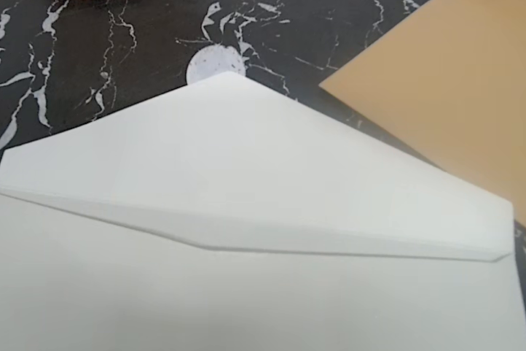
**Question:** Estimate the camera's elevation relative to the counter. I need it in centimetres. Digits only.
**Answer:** 17.5

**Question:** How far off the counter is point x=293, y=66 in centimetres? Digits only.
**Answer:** 0.0

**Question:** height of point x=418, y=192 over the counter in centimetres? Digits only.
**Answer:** 1.6

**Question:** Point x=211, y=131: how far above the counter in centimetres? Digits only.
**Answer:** 1.9

